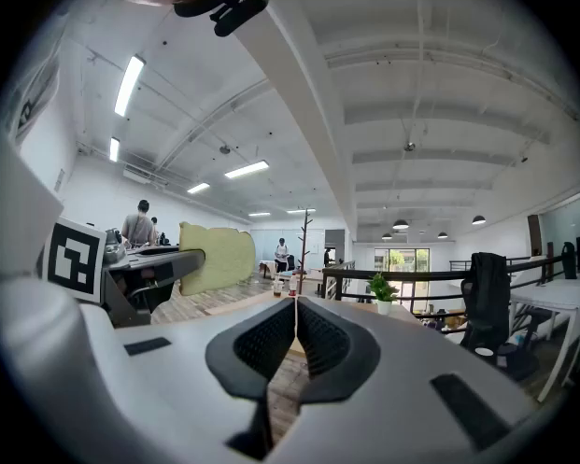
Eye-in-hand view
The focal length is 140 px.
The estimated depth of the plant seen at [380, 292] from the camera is 0.81m.
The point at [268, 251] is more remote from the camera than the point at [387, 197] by 1.98m.
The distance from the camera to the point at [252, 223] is 7.19m.
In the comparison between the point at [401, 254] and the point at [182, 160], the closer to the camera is the point at [182, 160].
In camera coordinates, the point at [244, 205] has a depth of 7.01m.
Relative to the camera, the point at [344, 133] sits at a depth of 2.53m.
